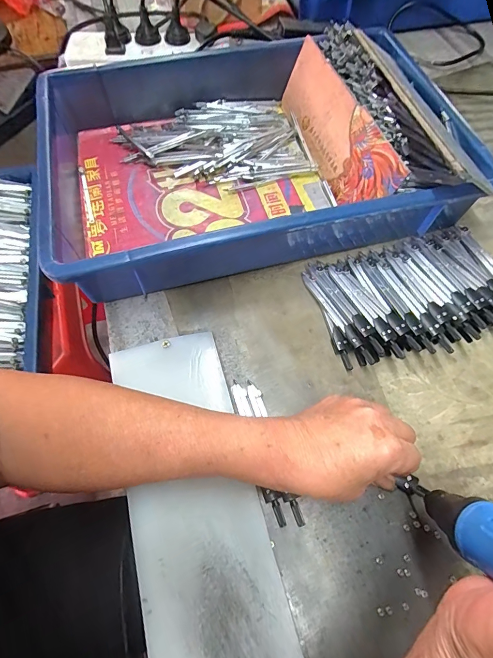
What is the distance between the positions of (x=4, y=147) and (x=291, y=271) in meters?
1.372

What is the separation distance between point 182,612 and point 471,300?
33.8cm

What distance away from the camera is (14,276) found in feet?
1.606

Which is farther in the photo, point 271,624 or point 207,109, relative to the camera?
point 207,109

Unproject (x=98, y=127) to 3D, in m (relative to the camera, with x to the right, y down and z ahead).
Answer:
(-0.181, -0.248, 0.444)

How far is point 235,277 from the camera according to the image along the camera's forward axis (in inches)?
14.57

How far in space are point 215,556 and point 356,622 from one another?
10.5 cm

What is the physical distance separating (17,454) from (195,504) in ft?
0.405

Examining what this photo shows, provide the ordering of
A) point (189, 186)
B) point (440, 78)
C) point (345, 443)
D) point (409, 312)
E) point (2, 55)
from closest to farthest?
point (345, 443)
point (409, 312)
point (189, 186)
point (440, 78)
point (2, 55)

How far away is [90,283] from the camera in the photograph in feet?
0.977

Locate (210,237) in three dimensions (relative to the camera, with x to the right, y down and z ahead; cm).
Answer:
(-2.9, -7.6, 29.8)

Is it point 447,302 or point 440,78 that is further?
point 440,78

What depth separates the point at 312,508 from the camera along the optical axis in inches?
10.97

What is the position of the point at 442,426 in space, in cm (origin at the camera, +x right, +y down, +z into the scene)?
(16.8, 8.3, 30.6)

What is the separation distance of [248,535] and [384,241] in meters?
0.313

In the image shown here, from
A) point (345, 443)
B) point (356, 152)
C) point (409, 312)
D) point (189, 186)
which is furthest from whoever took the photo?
point (189, 186)

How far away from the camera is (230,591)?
0.248 metres

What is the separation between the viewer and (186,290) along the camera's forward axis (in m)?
0.363

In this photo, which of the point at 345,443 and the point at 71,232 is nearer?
the point at 345,443

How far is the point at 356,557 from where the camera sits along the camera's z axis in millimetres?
265

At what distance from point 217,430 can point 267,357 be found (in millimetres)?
108

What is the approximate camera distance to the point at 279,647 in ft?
0.768

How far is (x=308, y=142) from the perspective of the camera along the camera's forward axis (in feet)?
1.426
